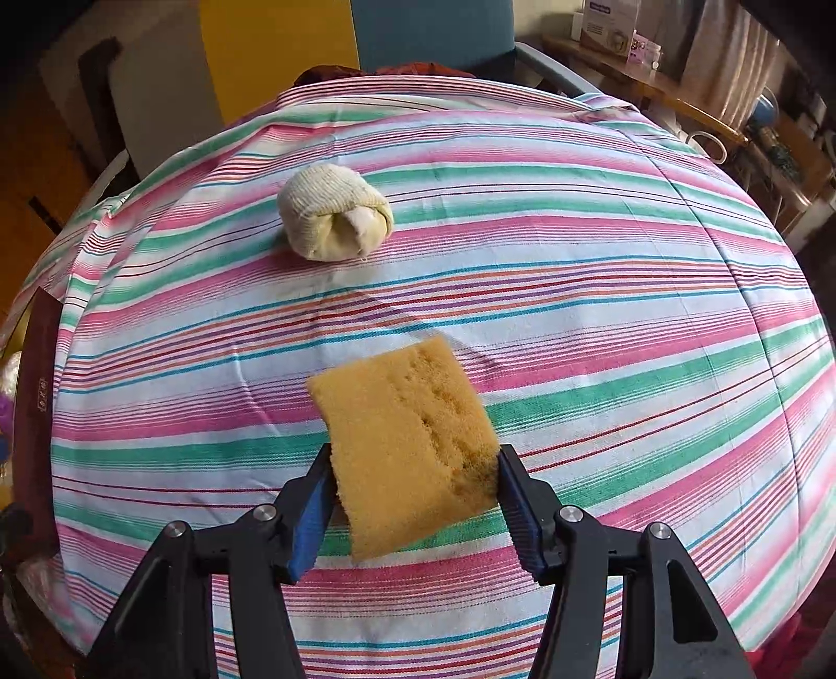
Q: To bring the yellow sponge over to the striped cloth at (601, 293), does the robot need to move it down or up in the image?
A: up
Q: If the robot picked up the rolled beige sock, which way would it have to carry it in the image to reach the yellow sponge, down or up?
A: down
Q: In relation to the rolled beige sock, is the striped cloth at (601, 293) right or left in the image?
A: right
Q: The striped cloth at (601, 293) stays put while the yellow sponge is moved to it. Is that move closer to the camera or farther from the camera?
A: farther
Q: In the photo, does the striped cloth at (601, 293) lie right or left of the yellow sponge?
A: right
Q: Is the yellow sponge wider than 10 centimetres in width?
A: No.
